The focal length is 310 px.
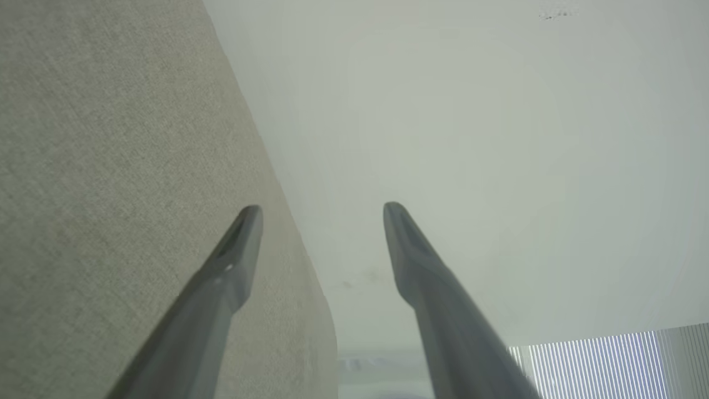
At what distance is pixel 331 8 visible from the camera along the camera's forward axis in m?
0.495

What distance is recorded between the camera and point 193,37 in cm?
26.7

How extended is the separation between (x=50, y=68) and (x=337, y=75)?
47.7 centimetres

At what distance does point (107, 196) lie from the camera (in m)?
0.156

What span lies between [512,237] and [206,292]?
0.917 metres

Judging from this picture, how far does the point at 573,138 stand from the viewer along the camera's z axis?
671mm

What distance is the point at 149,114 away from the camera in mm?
195

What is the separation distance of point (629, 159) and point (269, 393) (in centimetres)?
87.4

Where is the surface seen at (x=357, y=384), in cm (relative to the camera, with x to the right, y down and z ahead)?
(1.0, 77.1, 127.7)

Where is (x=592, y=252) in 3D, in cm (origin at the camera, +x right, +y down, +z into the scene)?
(67.4, 15.0, 88.2)

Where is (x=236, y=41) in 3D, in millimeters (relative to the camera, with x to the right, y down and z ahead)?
(-209, -279, 514)

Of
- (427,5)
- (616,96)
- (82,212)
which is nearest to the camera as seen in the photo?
(82,212)

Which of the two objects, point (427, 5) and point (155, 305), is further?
point (427, 5)

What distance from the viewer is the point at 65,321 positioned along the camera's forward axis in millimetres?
128

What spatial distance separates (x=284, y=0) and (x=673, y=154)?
0.907m

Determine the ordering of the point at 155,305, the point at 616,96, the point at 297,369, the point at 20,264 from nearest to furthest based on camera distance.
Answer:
the point at 20,264 → the point at 155,305 → the point at 297,369 → the point at 616,96

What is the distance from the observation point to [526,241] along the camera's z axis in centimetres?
86.4

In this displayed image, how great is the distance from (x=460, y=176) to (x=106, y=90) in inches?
26.82

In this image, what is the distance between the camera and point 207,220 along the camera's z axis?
9.66 inches

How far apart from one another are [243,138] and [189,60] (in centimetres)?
10.1

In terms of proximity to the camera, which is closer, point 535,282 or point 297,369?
point 297,369

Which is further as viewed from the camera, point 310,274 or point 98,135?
point 310,274

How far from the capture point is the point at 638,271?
904 millimetres
